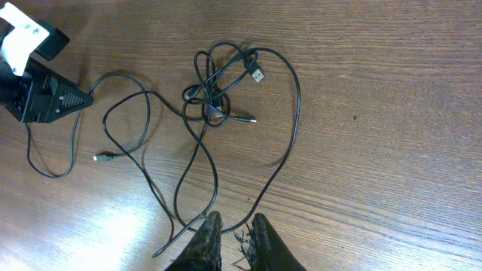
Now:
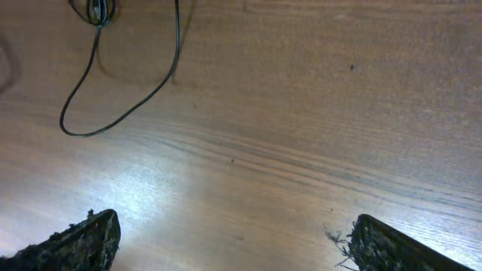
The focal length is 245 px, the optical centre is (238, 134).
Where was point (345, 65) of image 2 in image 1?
[349, 115]
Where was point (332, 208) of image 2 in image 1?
[343, 246]
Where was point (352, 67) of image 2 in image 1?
[355, 117]
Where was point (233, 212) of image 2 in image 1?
hidden
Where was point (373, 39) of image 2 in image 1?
[371, 94]
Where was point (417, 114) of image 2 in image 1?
[415, 158]
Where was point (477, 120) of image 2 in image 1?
[470, 165]
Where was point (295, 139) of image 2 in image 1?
[306, 180]
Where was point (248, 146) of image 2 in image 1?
[264, 185]
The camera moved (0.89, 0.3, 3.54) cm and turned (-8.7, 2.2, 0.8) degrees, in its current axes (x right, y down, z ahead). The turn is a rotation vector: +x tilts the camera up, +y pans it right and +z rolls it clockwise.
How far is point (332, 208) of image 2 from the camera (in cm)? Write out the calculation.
In image 1: (343, 246)
Lens distortion: small
Without the rotation = (343, 246) rotated by (8.7, -2.2, -0.8) degrees = (328, 201)
Parallax in y = 201 - 208 = -7 px, too small to triangulate
Depth by eye ≈ 26.3 cm
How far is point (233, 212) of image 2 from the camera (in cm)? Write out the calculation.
In image 1: hidden, so can't triangulate
Depth by eye ≈ 30.5 cm
